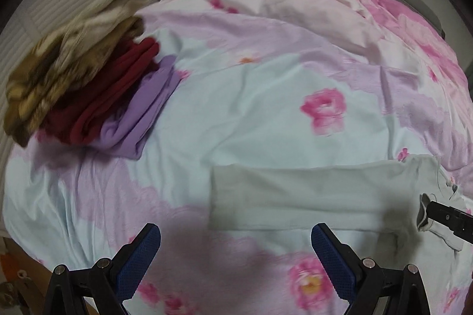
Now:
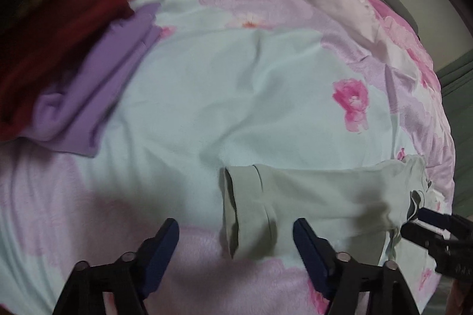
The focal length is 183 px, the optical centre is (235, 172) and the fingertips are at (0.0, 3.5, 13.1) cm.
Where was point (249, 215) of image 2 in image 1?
[224, 198]
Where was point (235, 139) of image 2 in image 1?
[221, 148]
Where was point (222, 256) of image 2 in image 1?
[208, 227]
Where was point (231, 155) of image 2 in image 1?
[219, 159]
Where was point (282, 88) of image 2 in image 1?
[259, 109]
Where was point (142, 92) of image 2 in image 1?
[168, 120]
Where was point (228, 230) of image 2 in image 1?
[211, 207]
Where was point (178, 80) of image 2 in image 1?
[190, 111]
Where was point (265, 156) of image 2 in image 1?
[242, 158]
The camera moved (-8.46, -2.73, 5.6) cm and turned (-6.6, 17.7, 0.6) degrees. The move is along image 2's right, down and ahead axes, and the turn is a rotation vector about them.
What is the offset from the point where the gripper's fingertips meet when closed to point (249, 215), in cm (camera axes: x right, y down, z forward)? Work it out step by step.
Match in image 1: (224, 198)
Lens distortion: small
Without the rotation = (224, 198) rotated by (6.6, -17.7, -0.6) degrees = (165, 178)
Disparity in x = 165 - 249 = -84 px
Pixels from centre = 165 - 235 = -70 px
Depth = (focal length * move right - pixels from centre * move ahead) / disparity = (183 * (-8.46) - (-70) * 5.6) / (-84) = (-1548.18 - (-392)) / (-84) = -1156.18 / (-84) = 13.8 cm
Right of the camera = (x - centre x) * depth / focal length = (249 - 235) * 13.8 / 183 = 1.1 cm
Down from the camera = (y - centre y) * depth / focal length = (215 - 172) * 13.8 / 183 = 3.2 cm
Offset = (right, down, depth) - fingertips = (1.1, 3.2, 13.8) - (0.0, 3.5, 13.1) = (1.1, -0.3, 0.7) cm
Between the fingers? maybe
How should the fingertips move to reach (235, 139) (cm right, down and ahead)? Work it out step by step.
Match in image 1: (221, 148)
Lens distortion: small
Without the rotation = (221, 148) rotated by (6.6, -17.7, -0.6) degrees = (159, 124)
Disparity in x = 159 - 235 = -76 px
Pixels from centre = 159 - 235 = -76 px
Depth = (focal length * move right - pixels from centre * move ahead) / disparity = (183 * (-8.46) - (-76) * 5.6) / (-76) = (-1548.18 - (-425.6)) / (-76) = -1122.58 / (-76) = 14.8 cm
Right of the camera = (x - centre x) * depth / focal length = (235 - 235) * 14.8 / 183 = 0.0 cm
Down from the camera = (y - centre y) * depth / focal length = (139 - 172) * 14.8 / 183 = -2.7 cm
Offset = (right, down, depth) - fingertips = (0.0, -2.7, 14.8) - (0.0, 3.5, 13.1) = (0.0, -6.2, 1.7) cm
Between the fingers? no
